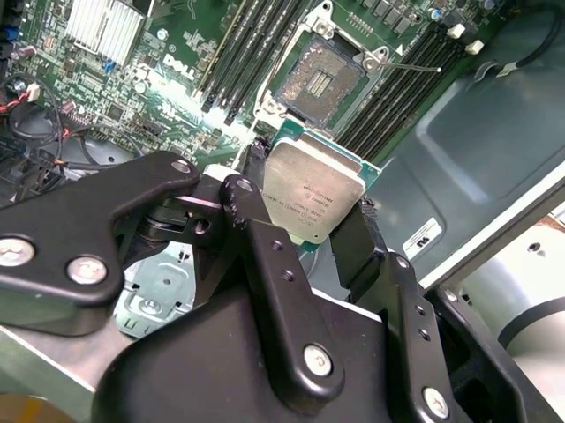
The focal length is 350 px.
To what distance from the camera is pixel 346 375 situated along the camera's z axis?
2.83 inches

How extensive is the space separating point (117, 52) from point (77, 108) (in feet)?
0.218

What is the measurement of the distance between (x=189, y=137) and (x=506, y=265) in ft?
1.129

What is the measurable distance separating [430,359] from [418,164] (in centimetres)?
22.3

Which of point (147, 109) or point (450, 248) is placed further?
point (147, 109)

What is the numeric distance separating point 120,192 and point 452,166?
8.90 inches

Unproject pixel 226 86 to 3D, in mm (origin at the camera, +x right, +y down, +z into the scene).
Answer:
(-45, -100, 283)

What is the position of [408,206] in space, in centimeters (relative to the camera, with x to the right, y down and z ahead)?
(9.5, -0.2, 26.2)

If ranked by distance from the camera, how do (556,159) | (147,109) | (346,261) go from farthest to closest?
1. (147,109)
2. (556,159)
3. (346,261)

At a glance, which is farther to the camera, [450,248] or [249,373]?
[450,248]

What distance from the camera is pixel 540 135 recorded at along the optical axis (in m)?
0.193

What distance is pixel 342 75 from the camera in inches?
10.95

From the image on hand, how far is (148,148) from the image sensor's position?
1.031ft

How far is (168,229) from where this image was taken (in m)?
0.103

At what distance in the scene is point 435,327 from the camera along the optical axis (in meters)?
0.091

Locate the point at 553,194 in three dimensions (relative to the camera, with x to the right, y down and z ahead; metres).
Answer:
(0.133, -0.008, 0.168)

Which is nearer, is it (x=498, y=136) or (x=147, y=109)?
(x=498, y=136)

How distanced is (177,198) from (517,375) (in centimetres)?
10.5

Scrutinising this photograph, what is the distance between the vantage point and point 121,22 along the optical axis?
0.250 meters

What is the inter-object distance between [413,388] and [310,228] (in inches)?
3.63

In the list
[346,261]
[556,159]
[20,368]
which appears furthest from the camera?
[556,159]

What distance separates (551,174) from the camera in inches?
6.46

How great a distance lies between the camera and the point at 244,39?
0.864ft
